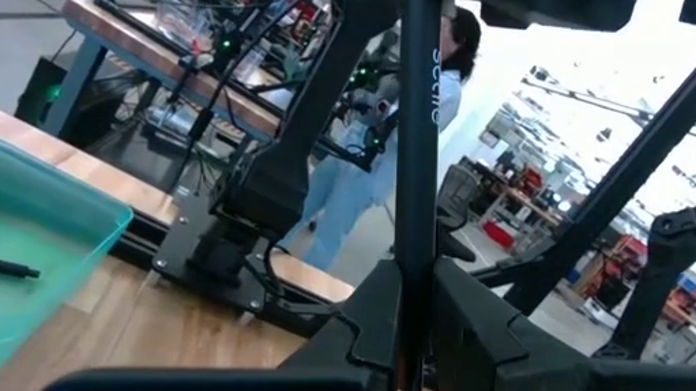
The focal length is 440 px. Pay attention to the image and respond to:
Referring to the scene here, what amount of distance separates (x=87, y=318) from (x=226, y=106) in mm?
1163

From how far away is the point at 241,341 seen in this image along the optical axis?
465mm

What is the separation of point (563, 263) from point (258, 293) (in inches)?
14.75

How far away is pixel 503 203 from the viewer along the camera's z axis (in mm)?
4751

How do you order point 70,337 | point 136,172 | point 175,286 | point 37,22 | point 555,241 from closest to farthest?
point 70,337, point 175,286, point 555,241, point 136,172, point 37,22

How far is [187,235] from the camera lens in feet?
1.728

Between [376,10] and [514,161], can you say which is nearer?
[376,10]

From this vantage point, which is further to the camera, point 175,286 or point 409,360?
point 175,286

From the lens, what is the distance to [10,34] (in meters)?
2.925

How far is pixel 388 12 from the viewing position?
1.402 feet

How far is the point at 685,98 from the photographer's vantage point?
475 mm

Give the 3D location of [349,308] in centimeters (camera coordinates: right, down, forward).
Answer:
(0.0, 2.0, 7.8)

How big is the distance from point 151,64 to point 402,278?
1509 millimetres

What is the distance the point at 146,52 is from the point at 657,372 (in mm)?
1570

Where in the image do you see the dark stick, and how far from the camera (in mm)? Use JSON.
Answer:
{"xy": [414, 161], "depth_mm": 100}

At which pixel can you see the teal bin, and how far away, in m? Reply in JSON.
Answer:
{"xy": [63, 215], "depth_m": 0.445}

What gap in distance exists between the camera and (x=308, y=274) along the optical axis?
0.669 metres

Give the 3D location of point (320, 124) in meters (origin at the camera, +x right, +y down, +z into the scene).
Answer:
(-0.027, -0.073, 0.459)

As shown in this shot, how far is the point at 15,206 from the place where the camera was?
0.436 meters
